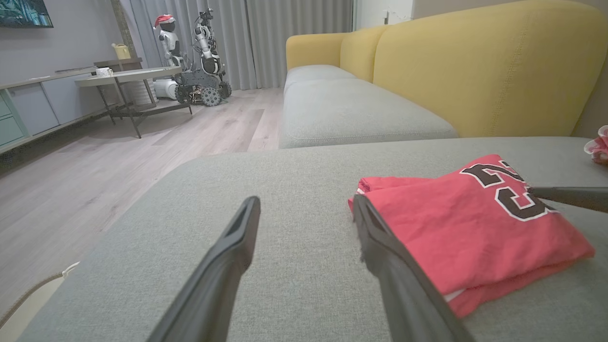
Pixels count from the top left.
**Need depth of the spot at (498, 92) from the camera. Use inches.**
25 inches.

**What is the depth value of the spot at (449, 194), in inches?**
10 inches.

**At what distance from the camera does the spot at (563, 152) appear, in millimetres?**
434 millimetres.

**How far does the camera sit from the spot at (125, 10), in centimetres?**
299 centimetres.

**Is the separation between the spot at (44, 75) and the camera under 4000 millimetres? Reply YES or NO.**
YES.

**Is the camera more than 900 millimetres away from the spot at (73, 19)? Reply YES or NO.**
YES.

